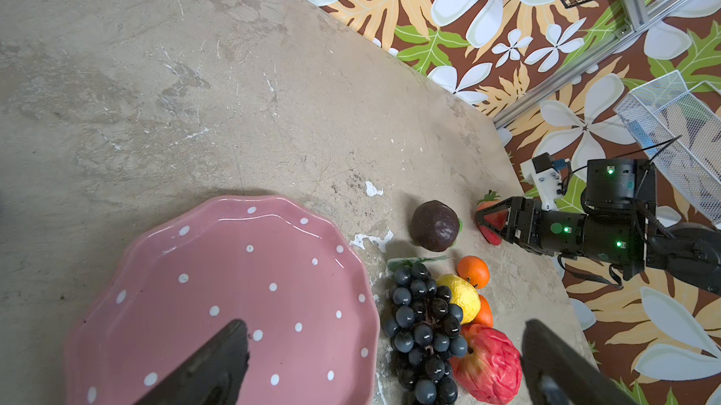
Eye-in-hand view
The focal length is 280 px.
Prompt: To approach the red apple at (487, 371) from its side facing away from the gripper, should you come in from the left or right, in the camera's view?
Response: right

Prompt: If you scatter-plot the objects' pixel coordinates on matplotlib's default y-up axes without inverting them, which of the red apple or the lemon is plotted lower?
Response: the lemon

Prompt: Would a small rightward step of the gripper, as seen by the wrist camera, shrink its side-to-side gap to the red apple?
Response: yes

